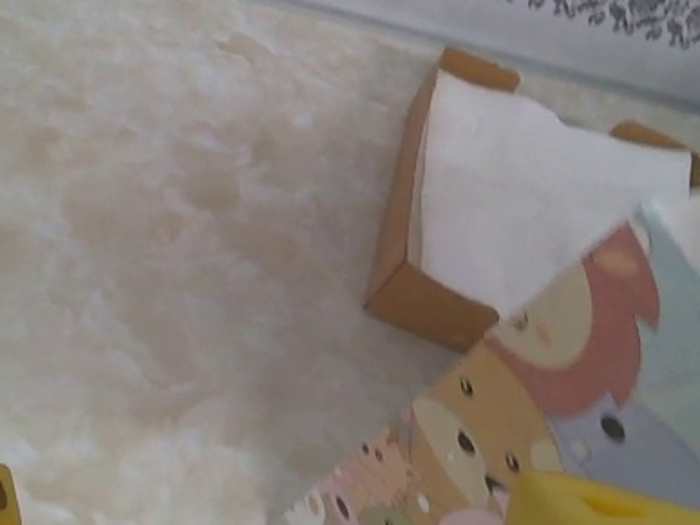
With the spot at 442,138 set to zero depth, the spot at 440,6 sits at 13 cm.
Between the spot at 281,73 and the spot at 331,314, the one more in the foreground is the spot at 331,314.
Of the spot at 279,134 and the spot at 152,415, the shallower in depth is the spot at 152,415.
